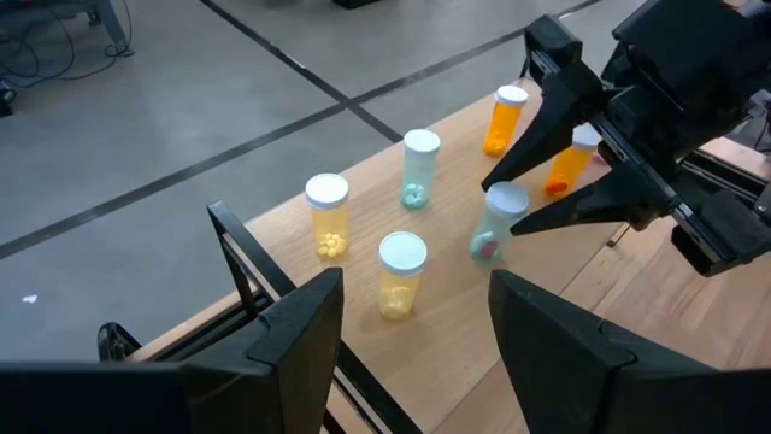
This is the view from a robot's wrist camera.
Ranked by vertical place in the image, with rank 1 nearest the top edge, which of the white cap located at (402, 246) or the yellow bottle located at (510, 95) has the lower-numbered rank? the yellow bottle
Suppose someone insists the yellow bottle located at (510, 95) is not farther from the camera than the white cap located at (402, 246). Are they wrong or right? wrong
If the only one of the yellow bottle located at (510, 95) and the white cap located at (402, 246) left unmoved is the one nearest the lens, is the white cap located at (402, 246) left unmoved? yes
